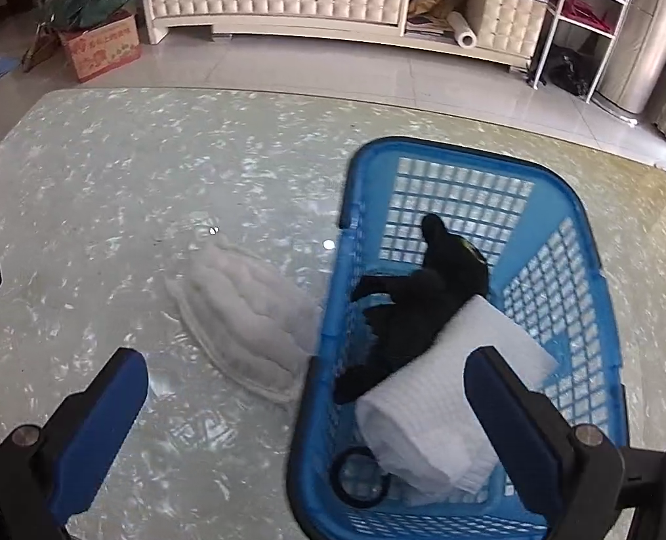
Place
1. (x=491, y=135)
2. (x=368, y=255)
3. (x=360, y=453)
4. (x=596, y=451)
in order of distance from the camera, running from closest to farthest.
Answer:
(x=596, y=451)
(x=360, y=453)
(x=368, y=255)
(x=491, y=135)

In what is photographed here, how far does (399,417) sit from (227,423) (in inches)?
5.64

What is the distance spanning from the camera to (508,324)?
25.4 centimetres

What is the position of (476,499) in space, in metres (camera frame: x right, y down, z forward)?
(0.110, 0.175, 0.256)

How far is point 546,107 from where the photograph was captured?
1377mm

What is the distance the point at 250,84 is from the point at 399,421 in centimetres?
135.2

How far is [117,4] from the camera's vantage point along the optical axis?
1178 millimetres

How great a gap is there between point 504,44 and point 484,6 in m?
0.194

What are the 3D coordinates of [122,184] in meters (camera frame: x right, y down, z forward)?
(-0.245, -0.097, 0.416)

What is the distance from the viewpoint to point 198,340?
31.5 centimetres

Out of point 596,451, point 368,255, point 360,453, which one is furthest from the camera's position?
point 368,255

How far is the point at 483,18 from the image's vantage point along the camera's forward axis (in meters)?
1.311

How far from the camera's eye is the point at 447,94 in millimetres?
1339

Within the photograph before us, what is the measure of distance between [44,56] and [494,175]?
7.374 ft

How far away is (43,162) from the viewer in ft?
1.412

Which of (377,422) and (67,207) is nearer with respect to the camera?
(377,422)

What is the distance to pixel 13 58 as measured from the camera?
60.49 inches

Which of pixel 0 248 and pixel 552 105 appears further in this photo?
pixel 552 105

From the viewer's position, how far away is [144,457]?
260 mm

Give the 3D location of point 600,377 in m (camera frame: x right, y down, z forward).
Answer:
(0.162, 0.068, 0.199)

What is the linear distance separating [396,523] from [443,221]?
23.1cm

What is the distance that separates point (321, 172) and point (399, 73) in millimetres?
1183

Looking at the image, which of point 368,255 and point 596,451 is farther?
point 368,255
